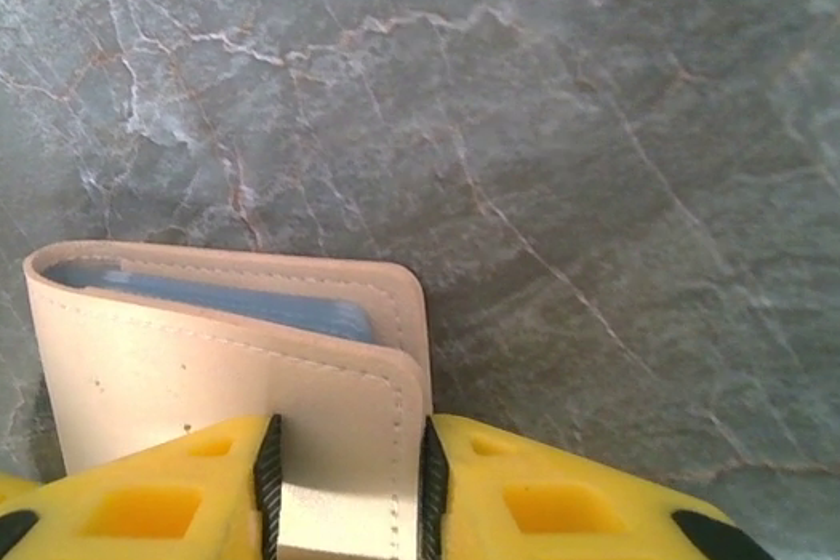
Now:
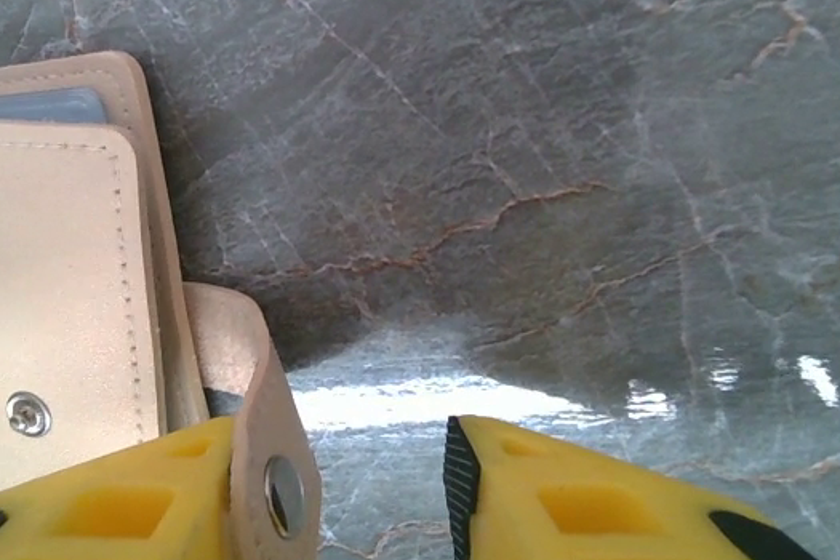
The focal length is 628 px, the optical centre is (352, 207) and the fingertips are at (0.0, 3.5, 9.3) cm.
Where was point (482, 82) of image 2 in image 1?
[714, 331]
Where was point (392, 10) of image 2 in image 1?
[606, 236]
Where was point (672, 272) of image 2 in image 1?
out of view
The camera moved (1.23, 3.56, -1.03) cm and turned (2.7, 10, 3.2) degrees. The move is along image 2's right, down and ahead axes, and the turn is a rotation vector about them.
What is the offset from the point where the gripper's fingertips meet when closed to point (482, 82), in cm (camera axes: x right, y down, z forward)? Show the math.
In image 1: (714, 331)
Lens distortion: small
Without the rotation = (714, 331) rotated by (-2.7, -10, -3.2) degrees = (589, 335)
Parallax in y = 335 - 82 = 253 px
Pixels from centre = 335 - 207 = 128 px
Depth = (focal length * move down - pixels from centre * move ahead) / parallax = (628 * 3.56 - 128 * (-1.03)) / 253 = (2235.68 - (-131.84)) / 253 = 2367.52 / 253 = 9.4 cm
Right of the camera = (x - centre x) * depth / focal length = (482 - 352) * 9.4 / 628 = 1.9 cm
Down from the camera = (y - centre y) * depth / focal length = (82 - 207) * 9.4 / 628 = -1.9 cm
Offset = (right, down, depth) - fingertips = (1.9, -1.9, 9.4) - (0.0, 3.5, 9.3) = (1.9, -5.4, 0.1) cm
Between the fingers? no
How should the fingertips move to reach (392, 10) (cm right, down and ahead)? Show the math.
In image 1: (606, 236)
Lens distortion: small
Without the rotation = (606, 236) rotated by (-2.7, -10, -3.2) degrees = (488, 253)
Parallax in y = 253 - 10 = 243 px
Pixels from centre = 253 - 207 = 46 px
Depth = (focal length * move down - pixels from centre * move ahead) / parallax = (628 * 3.56 - 46 * (-1.03)) / 243 = (2235.68 - (-47.38)) / 243 = 2283.06 / 243 = 9.4 cm
Right of the camera = (x - centre x) * depth / focal length = (392 - 352) * 9.4 / 628 = 0.6 cm
Down from the camera = (y - centre y) * depth / focal length = (10 - 207) * 9.4 / 628 = -2.9 cm
Offset = (right, down, depth) - fingertips = (0.6, -2.9, 9.4) - (0.0, 3.5, 9.3) = (0.6, -6.4, 0.1) cm
Between the fingers? no
